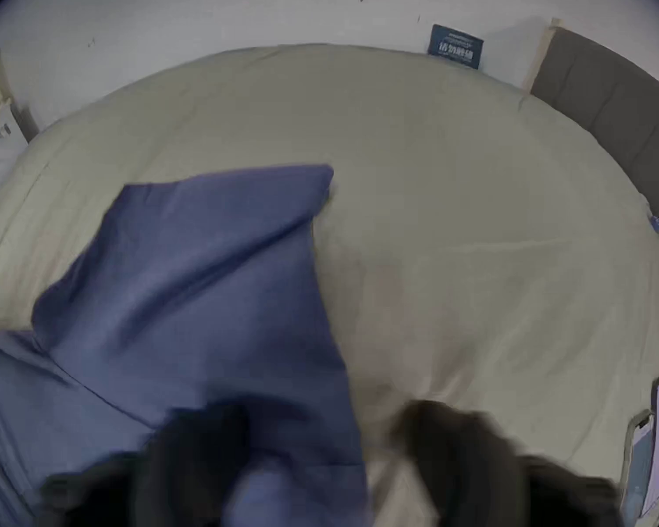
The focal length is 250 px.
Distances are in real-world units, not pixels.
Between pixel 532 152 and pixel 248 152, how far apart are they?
0.984ft

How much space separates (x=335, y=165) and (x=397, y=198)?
5.0 cm

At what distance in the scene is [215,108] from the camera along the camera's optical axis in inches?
9.28

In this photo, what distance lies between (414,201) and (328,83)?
0.24 metres

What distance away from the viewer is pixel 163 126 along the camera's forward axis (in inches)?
8.84

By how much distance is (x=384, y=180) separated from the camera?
0.520 ft

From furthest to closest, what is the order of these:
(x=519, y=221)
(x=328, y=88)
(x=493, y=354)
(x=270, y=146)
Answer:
1. (x=328, y=88)
2. (x=270, y=146)
3. (x=519, y=221)
4. (x=493, y=354)

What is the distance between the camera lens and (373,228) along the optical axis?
0.449ft

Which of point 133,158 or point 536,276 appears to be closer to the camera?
point 536,276

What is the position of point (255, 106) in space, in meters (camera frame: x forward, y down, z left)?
(0.229, -0.170, 0.079)

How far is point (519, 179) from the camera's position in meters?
0.17

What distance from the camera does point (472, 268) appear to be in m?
0.12

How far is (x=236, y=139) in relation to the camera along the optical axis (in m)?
0.19

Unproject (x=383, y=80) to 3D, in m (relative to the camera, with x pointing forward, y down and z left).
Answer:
(0.294, -0.266, -0.074)

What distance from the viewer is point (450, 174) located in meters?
0.17

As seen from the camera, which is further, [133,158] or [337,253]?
[133,158]

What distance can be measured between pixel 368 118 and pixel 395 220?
0.13m

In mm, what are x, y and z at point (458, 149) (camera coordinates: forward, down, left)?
(189, -104, -112)

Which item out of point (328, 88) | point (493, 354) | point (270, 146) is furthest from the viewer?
point (328, 88)

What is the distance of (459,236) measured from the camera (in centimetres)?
13.5

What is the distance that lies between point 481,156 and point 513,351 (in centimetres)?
17.0

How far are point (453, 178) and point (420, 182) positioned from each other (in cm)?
3.1
